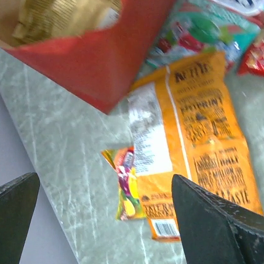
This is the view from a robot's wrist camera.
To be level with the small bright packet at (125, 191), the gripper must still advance 5 inches.
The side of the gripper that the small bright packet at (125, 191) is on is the right.
